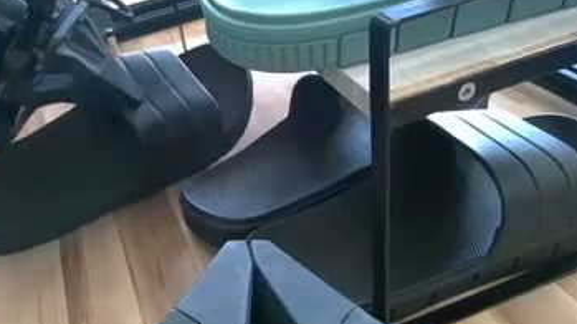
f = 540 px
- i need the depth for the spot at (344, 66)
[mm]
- ~234 mm
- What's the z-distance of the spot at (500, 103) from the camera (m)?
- ~0.467 m
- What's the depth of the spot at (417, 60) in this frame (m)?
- ~0.231 m
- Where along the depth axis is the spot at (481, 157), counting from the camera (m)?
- ~0.307 m
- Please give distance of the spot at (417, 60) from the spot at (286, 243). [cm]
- ~14.3 cm
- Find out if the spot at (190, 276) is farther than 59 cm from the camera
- no
